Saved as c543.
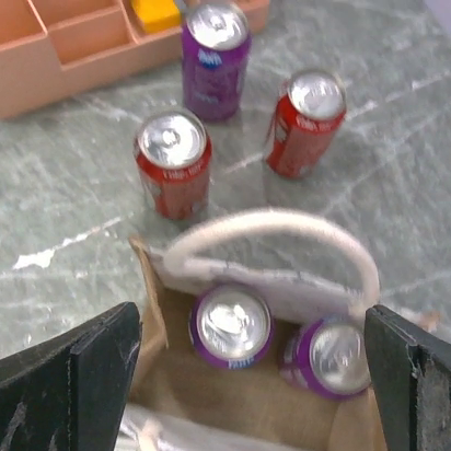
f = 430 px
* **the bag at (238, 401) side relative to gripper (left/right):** left
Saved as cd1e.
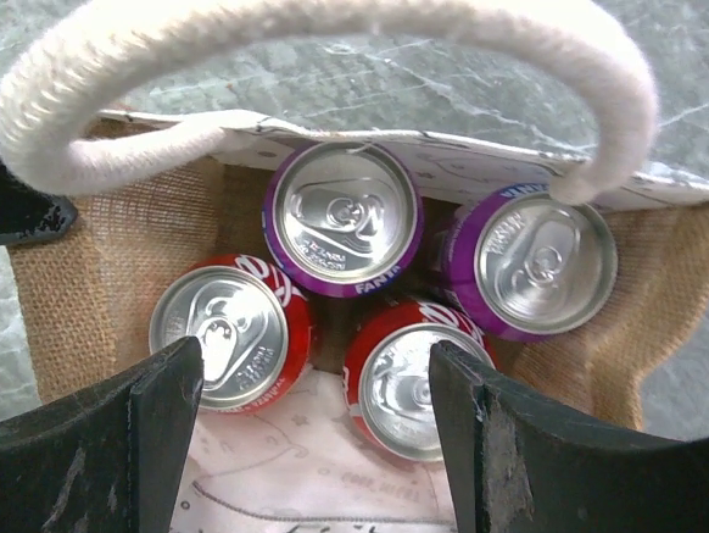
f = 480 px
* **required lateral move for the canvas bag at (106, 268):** left
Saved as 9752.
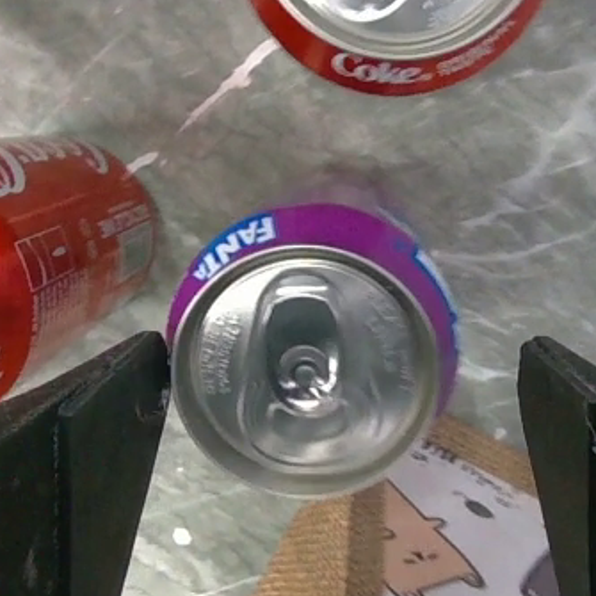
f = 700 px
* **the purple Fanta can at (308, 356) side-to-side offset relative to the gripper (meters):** left: 0.009
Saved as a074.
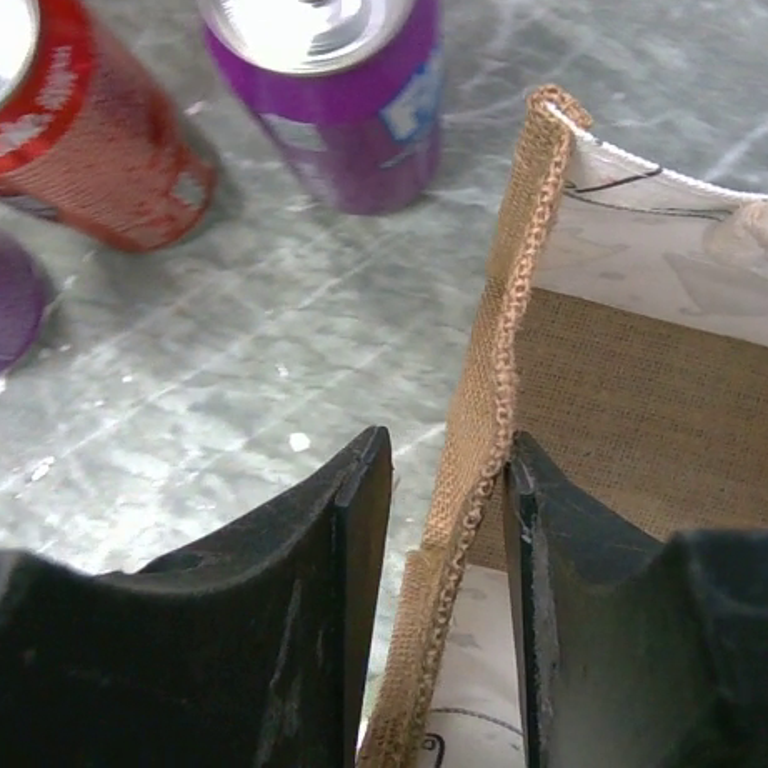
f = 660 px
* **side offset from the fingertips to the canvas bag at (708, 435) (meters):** right: 0.103
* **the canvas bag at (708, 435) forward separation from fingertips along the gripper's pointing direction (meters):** 0.070
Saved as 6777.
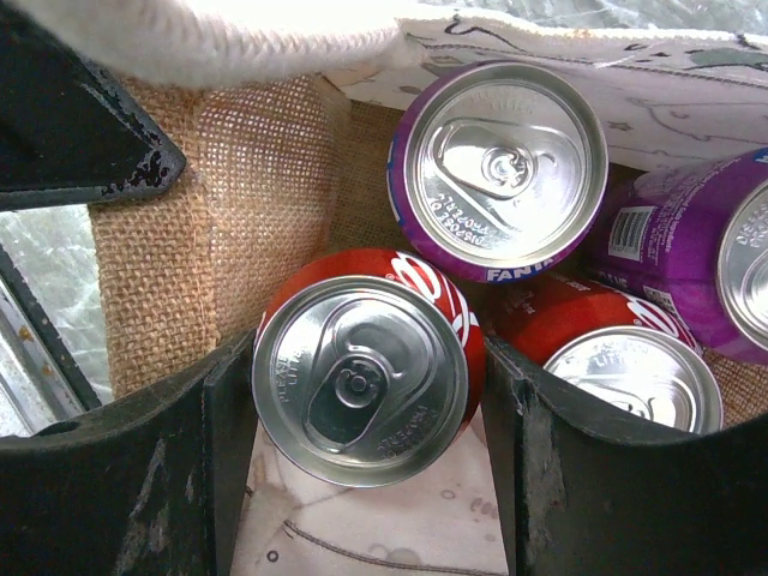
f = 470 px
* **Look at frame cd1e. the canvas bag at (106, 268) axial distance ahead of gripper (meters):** 0.030
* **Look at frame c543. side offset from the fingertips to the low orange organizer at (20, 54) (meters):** left: 0.223
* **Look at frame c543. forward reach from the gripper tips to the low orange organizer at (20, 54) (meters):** 0.306
